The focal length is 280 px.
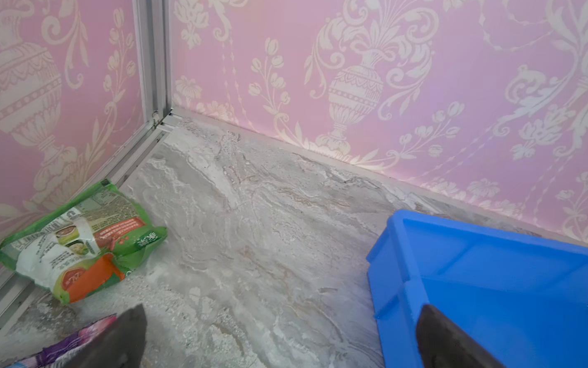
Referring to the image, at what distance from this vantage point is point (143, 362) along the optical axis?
0.24m

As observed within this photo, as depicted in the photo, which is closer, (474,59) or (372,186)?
(474,59)

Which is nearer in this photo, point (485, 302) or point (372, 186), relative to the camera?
point (485, 302)

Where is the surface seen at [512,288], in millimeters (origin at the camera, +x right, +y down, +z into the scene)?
(291, 129, 399)

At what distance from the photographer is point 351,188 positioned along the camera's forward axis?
1.514 ft

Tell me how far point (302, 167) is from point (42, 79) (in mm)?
341

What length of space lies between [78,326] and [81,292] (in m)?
0.03

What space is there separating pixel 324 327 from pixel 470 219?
334mm

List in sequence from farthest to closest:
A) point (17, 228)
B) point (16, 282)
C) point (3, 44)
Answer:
point (17, 228), point (16, 282), point (3, 44)

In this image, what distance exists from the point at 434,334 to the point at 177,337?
0.807 feet

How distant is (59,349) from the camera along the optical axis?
0.696ft

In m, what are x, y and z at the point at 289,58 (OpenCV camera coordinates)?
(-0.008, -0.182, 0.422)

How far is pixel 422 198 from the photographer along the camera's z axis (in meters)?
0.49

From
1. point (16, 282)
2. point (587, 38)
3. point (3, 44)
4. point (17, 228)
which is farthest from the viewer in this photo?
point (587, 38)

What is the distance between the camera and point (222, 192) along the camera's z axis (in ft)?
1.26

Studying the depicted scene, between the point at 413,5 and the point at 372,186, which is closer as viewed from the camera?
the point at 413,5

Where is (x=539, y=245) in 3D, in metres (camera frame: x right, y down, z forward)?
(0.276, 0.063, 0.334)

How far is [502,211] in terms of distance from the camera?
0.55 m

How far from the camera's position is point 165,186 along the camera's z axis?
0.36 m

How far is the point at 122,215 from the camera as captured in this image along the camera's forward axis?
29.3 centimetres

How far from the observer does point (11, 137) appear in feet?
0.83

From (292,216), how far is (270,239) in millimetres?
50

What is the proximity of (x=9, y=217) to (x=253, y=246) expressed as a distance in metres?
0.26
